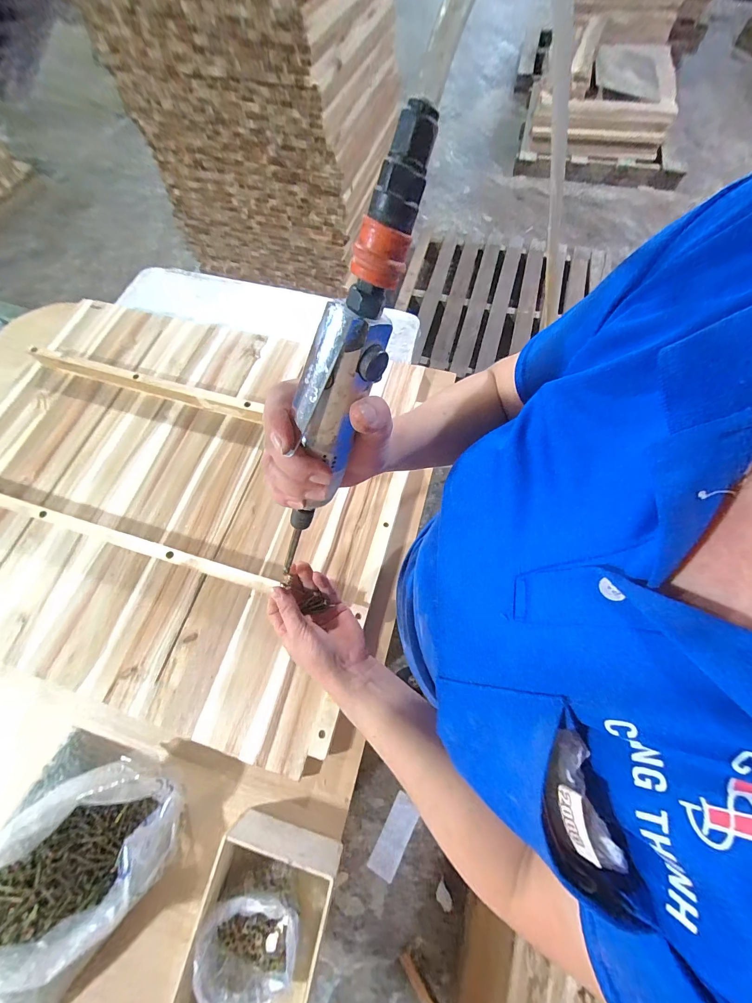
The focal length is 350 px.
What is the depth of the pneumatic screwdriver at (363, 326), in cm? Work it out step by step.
Opposite edges: (437, 108), (314, 455)
Actual size across the view ≈ 22.0 cm
Size in the image = √((437 − 314)² + (455 − 108)²) = 368 px
Distance = focal length × actual size ÷ size in the image = 350 × 22.0 ÷ 368 = 20.9 cm
